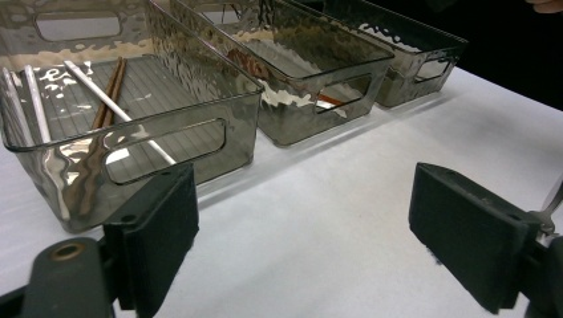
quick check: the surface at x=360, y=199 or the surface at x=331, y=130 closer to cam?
surface at x=360, y=199
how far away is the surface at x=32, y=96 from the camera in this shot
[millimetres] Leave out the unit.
282
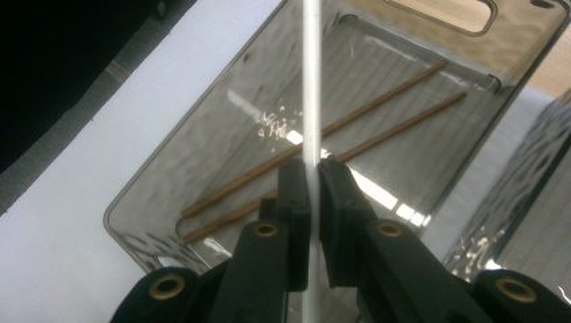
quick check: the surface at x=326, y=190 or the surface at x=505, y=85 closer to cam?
surface at x=326, y=190
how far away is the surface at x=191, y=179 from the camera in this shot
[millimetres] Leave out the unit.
237
